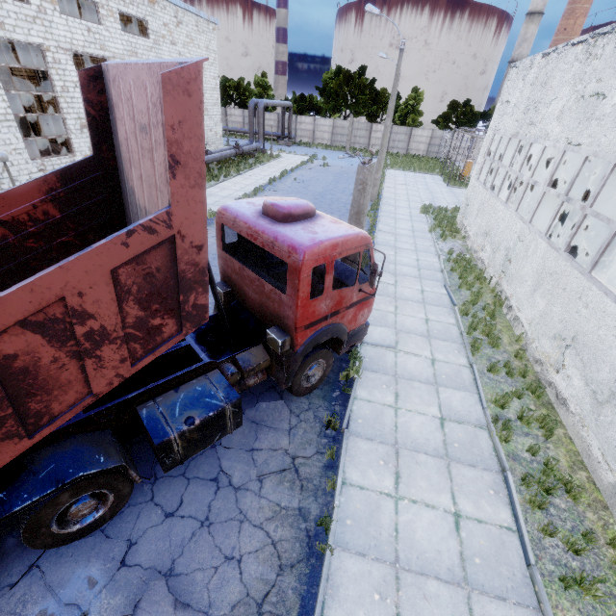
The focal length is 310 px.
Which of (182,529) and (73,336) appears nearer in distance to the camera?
(73,336)

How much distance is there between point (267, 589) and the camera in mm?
4270

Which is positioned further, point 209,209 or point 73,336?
point 209,209

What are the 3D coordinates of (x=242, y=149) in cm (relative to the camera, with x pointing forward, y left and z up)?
(3038, 650, 1561)

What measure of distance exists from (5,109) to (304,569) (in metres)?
22.4

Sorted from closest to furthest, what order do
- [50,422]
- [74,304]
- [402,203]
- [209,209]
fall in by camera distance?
[74,304]
[50,422]
[209,209]
[402,203]

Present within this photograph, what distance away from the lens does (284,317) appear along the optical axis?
5645 millimetres

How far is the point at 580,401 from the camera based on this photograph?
6.71 metres

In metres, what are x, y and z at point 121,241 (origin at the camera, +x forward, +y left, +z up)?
(2.84, 1.72, 0.62)

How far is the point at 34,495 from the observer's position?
12.1 feet

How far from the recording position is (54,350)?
2.93 m

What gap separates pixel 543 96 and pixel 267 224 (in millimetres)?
12581

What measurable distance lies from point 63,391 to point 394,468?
542 centimetres

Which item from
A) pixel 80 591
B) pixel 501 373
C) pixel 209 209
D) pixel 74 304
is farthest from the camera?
pixel 209 209

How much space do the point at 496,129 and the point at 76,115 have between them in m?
23.6

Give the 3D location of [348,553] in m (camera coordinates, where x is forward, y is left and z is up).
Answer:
(4.68, -0.62, -3.74)

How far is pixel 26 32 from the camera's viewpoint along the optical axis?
1512cm

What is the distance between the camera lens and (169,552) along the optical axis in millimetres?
4516

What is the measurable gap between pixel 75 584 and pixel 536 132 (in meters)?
16.8

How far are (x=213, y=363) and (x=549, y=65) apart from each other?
1553 cm

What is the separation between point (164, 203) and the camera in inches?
156

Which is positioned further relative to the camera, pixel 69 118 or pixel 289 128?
pixel 289 128

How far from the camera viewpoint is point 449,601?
432 centimetres
